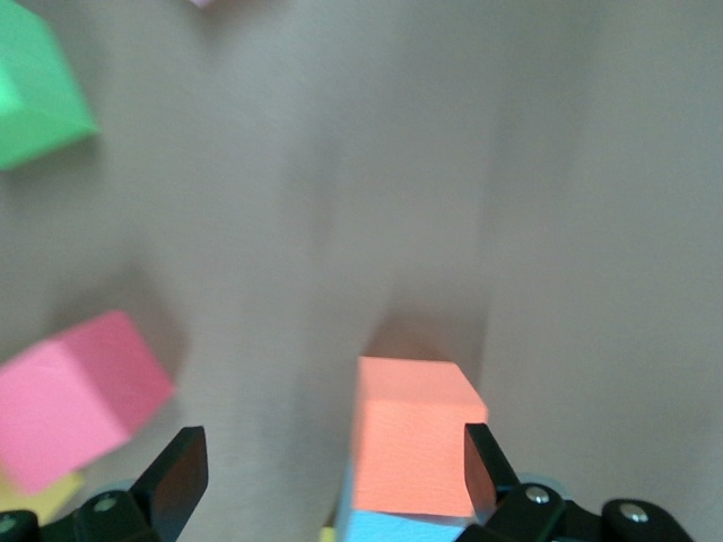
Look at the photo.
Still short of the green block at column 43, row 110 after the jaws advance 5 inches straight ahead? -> no
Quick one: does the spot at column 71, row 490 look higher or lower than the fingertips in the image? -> lower
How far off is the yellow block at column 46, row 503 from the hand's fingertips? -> 7.8 inches
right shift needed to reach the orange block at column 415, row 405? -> yes
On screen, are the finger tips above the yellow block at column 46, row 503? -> yes
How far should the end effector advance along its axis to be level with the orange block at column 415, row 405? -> 1.8 inches
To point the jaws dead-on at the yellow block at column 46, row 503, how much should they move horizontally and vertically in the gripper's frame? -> 6.6 inches left, 3.1 inches down
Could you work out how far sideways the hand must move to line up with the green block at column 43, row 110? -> 5.5 inches left
